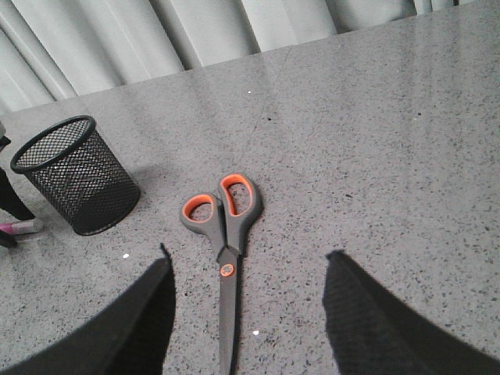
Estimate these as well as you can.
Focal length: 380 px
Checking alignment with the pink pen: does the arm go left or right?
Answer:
left
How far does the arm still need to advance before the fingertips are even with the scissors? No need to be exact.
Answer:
199 mm
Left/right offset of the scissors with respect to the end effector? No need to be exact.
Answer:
left: 20 mm
